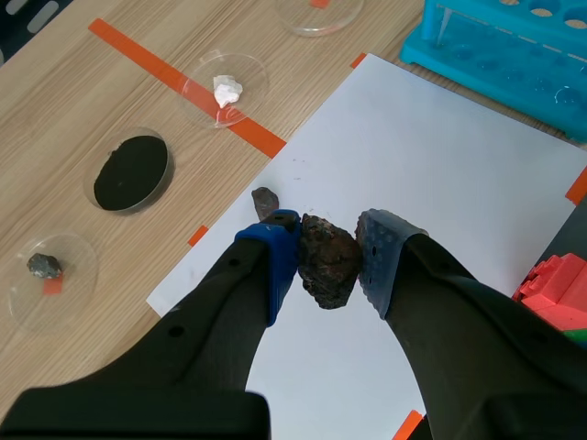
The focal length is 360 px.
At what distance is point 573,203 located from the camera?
0.826ft

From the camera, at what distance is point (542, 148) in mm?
269

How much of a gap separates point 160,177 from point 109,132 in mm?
95

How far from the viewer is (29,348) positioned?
11.89 inches

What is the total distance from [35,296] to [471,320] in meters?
0.364

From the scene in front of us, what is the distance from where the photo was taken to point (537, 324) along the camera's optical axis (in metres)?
0.076

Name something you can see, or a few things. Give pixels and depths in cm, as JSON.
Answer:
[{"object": "brown-black mineral", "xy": [329, 264], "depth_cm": 13.9}]

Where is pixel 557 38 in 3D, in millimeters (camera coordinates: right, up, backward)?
(162, 118, -222)

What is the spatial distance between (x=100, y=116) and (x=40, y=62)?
0.143 m

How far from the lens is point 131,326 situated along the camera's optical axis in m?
0.290

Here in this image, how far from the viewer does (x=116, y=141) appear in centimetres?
36.3

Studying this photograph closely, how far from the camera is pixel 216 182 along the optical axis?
0.320 metres

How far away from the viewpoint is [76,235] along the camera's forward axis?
0.333 metres

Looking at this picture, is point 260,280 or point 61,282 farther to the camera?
point 61,282

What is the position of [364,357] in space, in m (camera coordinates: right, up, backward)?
(0.046, -0.090, -0.246)

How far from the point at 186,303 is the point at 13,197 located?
39.0cm

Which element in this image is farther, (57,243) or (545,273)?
(57,243)

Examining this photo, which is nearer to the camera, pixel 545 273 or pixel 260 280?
pixel 260 280
